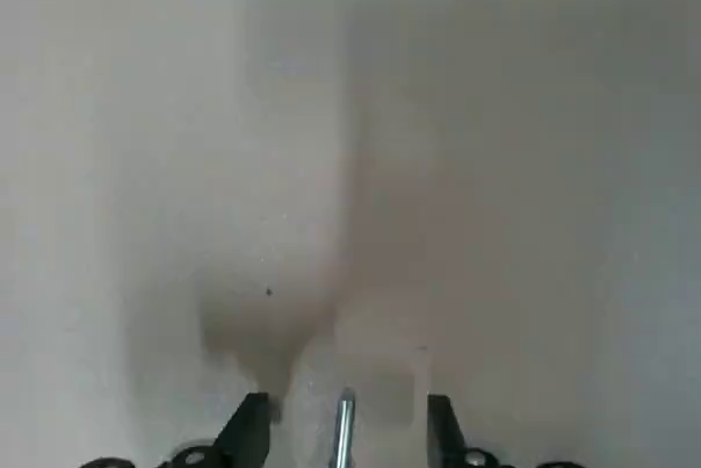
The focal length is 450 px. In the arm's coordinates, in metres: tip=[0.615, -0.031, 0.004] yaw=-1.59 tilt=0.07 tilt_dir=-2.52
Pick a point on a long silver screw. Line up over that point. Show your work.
Long silver screw: pixel (340, 440)
Spot straight below the gripper: (350, 401)
Gap right in the image ≈ -0.004 m
Gap up in the image ≈ -0.015 m
Image right, in the arm's axes = (cos(yaw), sin(yaw)) = (cos(-1.59), sin(-1.59)) = (-0.019, -1.000)
Image up, in the arm's axes = (-sin(yaw), cos(yaw)) = (1.000, -0.019)
Move = gap right × image right + gap up × image up = -0.004 × (-0.019, -1.000) + (-0.015) × (1.000, -0.019) = (-0.015, 0.004) m
Target = tip + move = (0.615, -0.031) + (-0.015, 0.004) = (0.600, -0.027) m
Distance to move = √((-0.015)² + 0.004²) = 0.016 m
Lined up already (within 0.02 m)? 0.016 < 0.02, so yes
